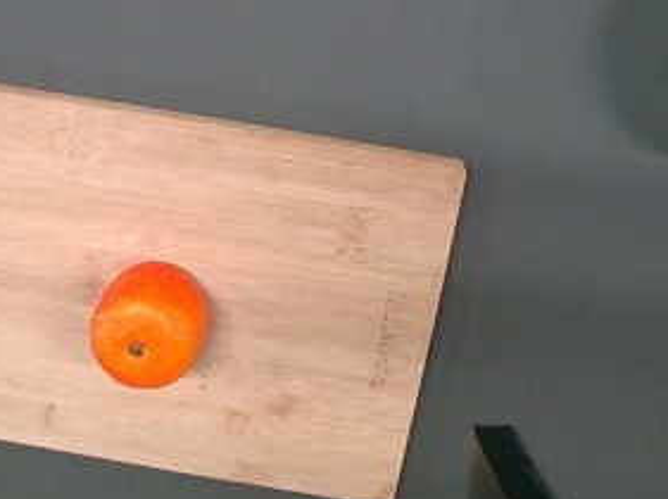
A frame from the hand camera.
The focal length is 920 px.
Q: If the orange at (146, 326) were nudged away from the picture's centre line, which way would it travel, right or left?
A: Left
Q: If the left arm grips the orange at (146, 326) across its width and the right arm grips the wooden cutting board at (276, 274) the same way, which arm's gripper is open narrower, right arm or left arm?
A: Left arm
Q: Which item needs only a narrow doorway for the arm to carry it through, the orange at (146, 326) or the wooden cutting board at (276, 274)?
A: The orange
Q: If this photo were mirrored left to right, would the orange at (146, 326) end up on the left half?
A: No
